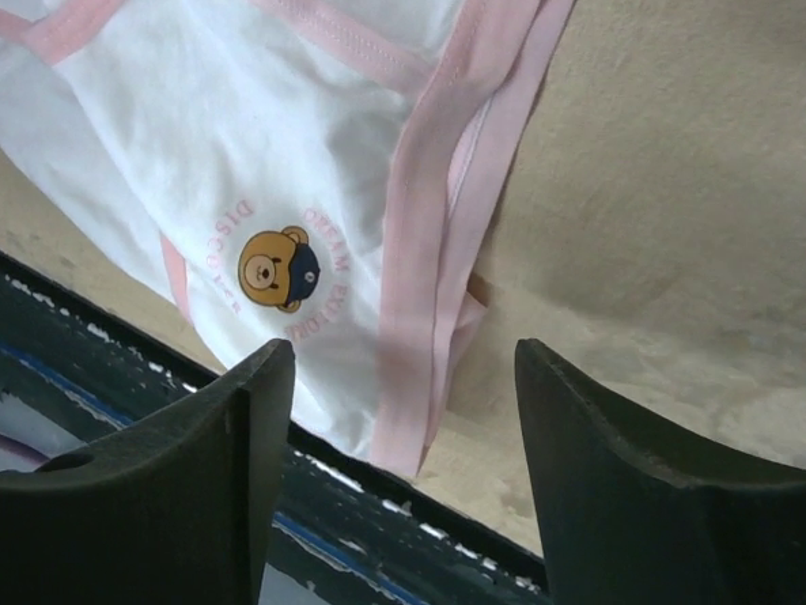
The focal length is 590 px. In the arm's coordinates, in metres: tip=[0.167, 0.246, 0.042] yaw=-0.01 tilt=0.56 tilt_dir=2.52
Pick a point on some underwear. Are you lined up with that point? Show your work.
Underwear: pixel (257, 109)
Going straight down, the gripper lands at: (430, 318)
Offset right in the image: about -0.048 m
Offset up in the image: about 0.051 m
Image right, in the arm's axes = (cos(yaw), sin(yaw)) = (cos(-0.01), sin(-0.01)) = (1.000, -0.010)
Image up, in the arm's axes = (-sin(yaw), cos(yaw)) = (0.010, 1.000)
Move = offset right * image right + offset up * image up = -0.048 * (1.000, -0.010) + 0.051 * (0.010, 1.000) = (-0.047, 0.051) m
Target = tip + move = (0.167, 0.246) + (-0.047, 0.051) = (0.120, 0.297) m
Length of the move = sqrt((-0.047)^2 + 0.051^2) = 0.069 m
Lined up (within 0.02 m)? 0.069 >= 0.02, so no
